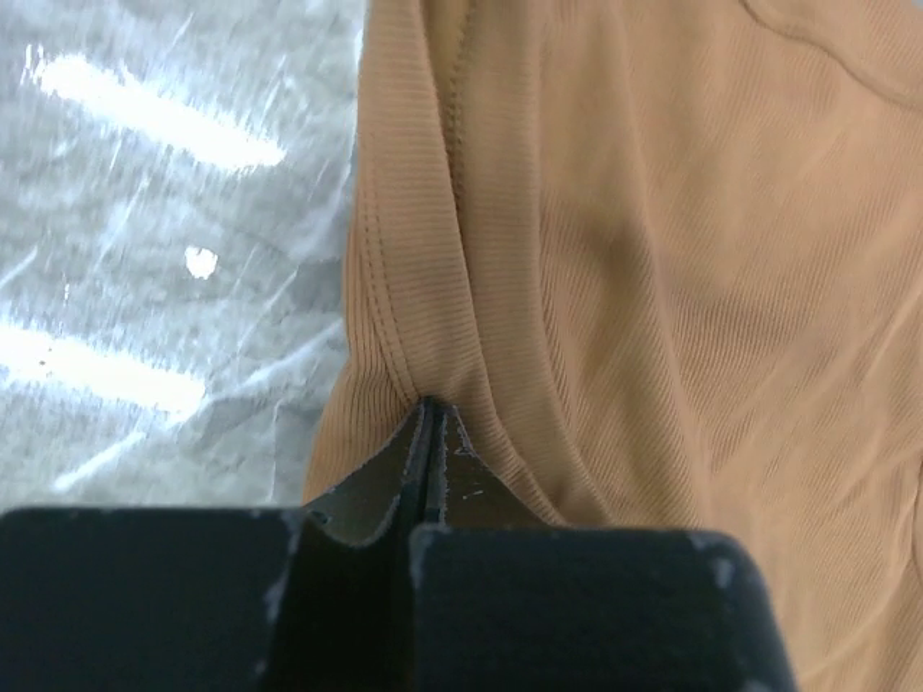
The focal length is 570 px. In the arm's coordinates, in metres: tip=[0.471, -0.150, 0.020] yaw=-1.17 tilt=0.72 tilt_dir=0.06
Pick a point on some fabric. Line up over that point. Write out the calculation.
Fabric: at (636, 237)
Going straight down, the gripper lands at: (432, 410)
Error right in the picture ≈ 0.056 m
Error up in the picture ≈ 0.047 m
Picture right, in the arm's axes = (cos(yaw), sin(yaw)) = (cos(-1.17), sin(-1.17)) = (0.390, -0.921)
Picture up, in the arm's axes = (-sin(yaw), cos(yaw)) = (0.921, 0.390)
Move = error right × picture right + error up × picture up = 0.056 × (0.390, -0.921) + 0.047 × (0.921, 0.390) = (0.065, -0.033) m
Target = tip + move = (0.471, -0.150) + (0.065, -0.033) = (0.536, -0.183) m
Length of the move = √(0.065² + (-0.033)²) = 0.073 m
Lined up before the move (within 0.02 m)? 0.073 ≥ 0.02, so no
